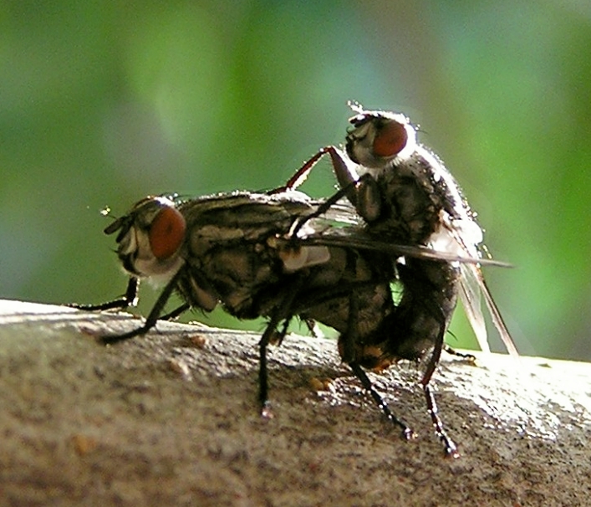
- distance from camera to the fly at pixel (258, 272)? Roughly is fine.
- 0.05 m
